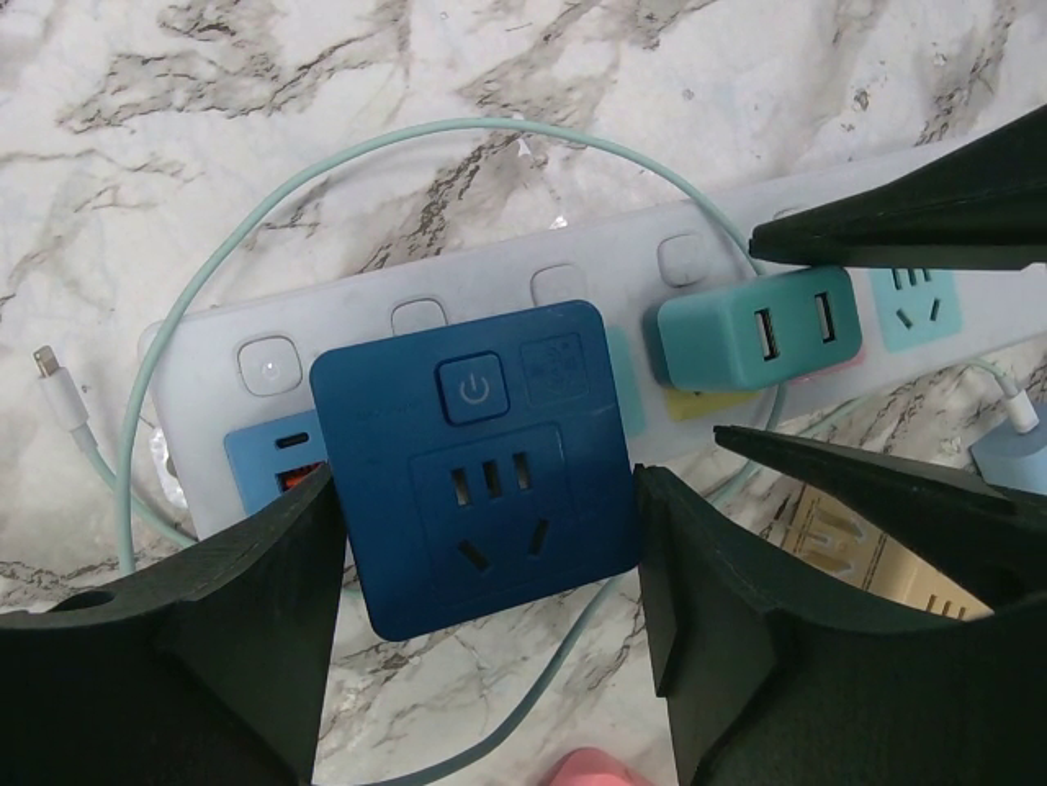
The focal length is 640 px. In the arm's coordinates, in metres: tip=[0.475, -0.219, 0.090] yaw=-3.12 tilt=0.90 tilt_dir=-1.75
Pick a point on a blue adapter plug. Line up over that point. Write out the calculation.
Blue adapter plug: at (764, 331)
Spot straight below the gripper: (499, 482)
Gap right in the picture ≈ 0.065 m
Gap up in the picture ≈ 0.036 m
Picture right, in the arm's axes = (cos(yaw), sin(yaw)) = (cos(-3.12), sin(-3.12)) = (-1.000, -0.022)
Picture up, in the arm's axes = (-sin(yaw), cos(yaw)) = (0.022, -1.000)
Move = gap right * picture right + gap up * picture up = 0.065 * (-1.000, -0.022) + 0.036 * (0.022, -1.000) = (-0.064, -0.037) m
New position = tip + move = (0.475, -0.219) + (-0.064, -0.037) = (0.411, -0.256) m
Length of the move = sqrt((-0.064)^2 + (-0.037)^2) = 0.074 m
Lined up already (within 0.02 m)? 0.074 >= 0.02, so no
